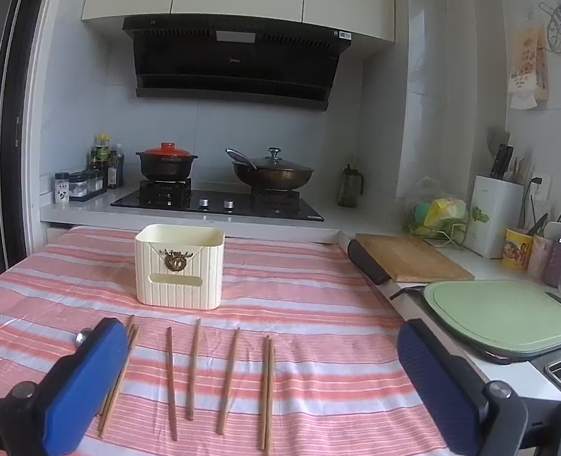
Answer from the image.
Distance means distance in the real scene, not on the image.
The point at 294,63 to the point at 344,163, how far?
The distance is about 0.55 m.
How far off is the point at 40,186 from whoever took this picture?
Somewhere near 0.90 m.
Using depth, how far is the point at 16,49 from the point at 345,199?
My estimate is 1.48 m.
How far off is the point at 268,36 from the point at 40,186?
1.01 m or so.
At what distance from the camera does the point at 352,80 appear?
I'd say 1.49 m.
